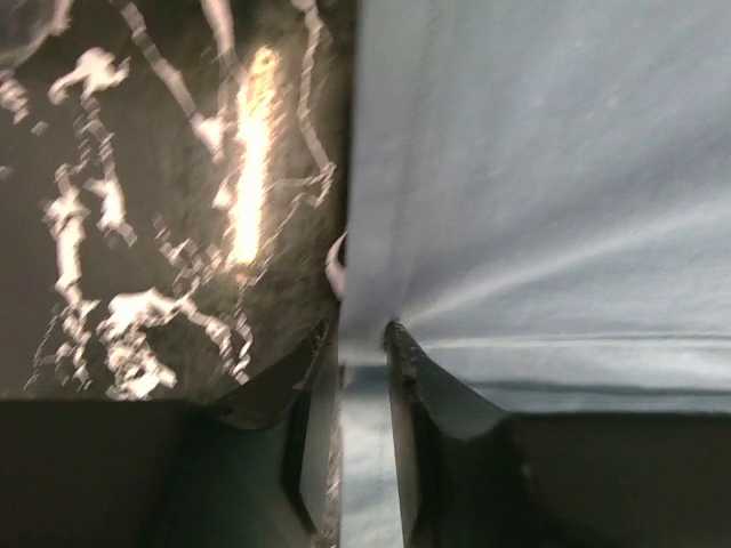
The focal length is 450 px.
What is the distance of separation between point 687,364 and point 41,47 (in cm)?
23.5

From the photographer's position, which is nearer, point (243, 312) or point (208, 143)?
point (208, 143)

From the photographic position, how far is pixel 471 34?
0.385 feet

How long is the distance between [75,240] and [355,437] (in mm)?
127

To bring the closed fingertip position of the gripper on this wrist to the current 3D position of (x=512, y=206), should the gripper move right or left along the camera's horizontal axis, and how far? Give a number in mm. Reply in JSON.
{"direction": "right", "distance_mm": 47}

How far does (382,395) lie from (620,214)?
0.106m

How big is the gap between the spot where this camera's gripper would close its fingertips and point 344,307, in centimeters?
1.3

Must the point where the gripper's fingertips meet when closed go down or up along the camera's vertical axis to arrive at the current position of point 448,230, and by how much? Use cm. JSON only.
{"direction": "up", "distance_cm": 3.5}

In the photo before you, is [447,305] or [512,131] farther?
[447,305]

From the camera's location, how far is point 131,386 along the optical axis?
17.7cm

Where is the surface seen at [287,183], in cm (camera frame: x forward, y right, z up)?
(13.8, -2.5, 3.0)

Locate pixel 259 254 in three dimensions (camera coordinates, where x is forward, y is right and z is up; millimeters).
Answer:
(149, -36, 8)

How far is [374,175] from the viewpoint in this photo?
13.6cm

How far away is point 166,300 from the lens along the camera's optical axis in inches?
6.23

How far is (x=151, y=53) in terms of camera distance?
0.399 ft

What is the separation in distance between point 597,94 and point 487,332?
0.273ft

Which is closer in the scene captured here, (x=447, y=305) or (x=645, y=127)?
(x=645, y=127)

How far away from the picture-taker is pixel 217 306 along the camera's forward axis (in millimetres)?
159

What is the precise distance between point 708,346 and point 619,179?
0.078 meters

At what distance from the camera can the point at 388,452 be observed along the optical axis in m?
0.189

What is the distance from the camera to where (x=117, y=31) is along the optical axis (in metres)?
0.119

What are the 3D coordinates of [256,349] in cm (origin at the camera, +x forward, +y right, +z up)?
(16.8, -4.2, -2.7)

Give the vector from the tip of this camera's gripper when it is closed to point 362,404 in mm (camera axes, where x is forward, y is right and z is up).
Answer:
(28, 0, -31)

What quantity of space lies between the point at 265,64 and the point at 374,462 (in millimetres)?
159

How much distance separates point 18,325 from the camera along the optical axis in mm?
163
